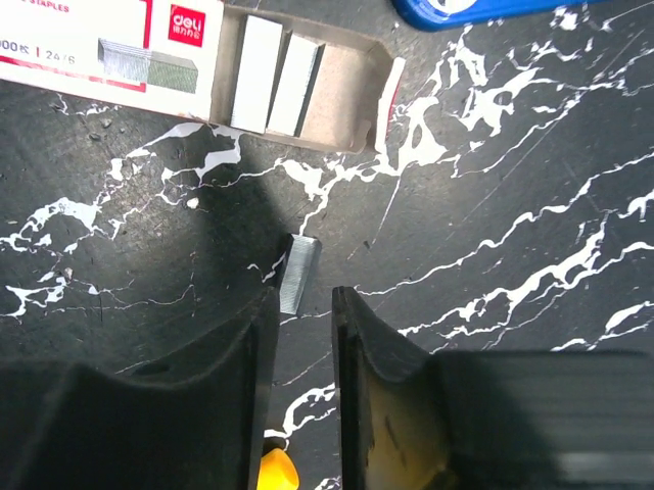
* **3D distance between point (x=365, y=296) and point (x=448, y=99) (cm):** 9
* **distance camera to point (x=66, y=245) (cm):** 15
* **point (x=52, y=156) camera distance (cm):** 14
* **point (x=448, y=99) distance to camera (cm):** 17
